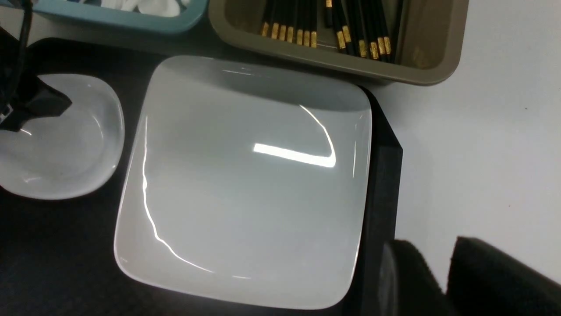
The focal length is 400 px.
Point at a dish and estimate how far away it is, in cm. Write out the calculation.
Position in the image: (238, 229)
Edges: (130, 164), (364, 203)
Apparent span = sqrt((364 - 130)^2 + (203 - 164)^2) = 237 px
True span: about 23.2 cm
Distance from the camera = focal length * true span / apparent span = 400 * 23.2 / 237 = 39.2 cm
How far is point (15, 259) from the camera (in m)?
0.382
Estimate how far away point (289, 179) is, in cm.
40.0
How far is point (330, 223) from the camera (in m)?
0.389
